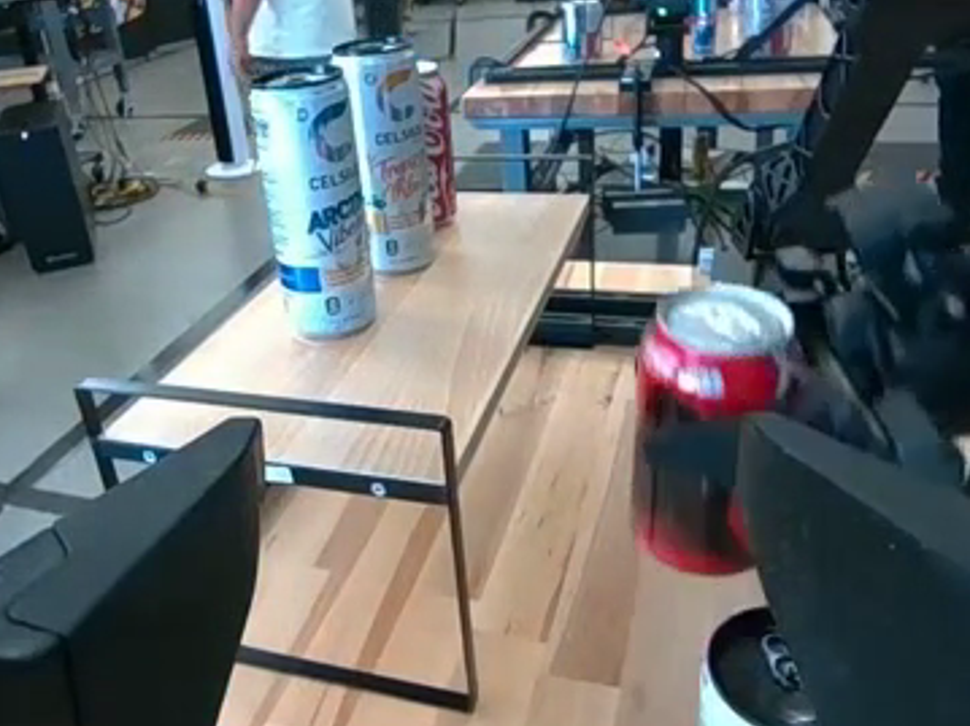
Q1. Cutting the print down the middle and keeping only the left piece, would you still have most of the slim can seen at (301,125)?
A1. Yes

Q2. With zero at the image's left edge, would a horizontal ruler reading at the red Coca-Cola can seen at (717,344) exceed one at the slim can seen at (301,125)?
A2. Yes

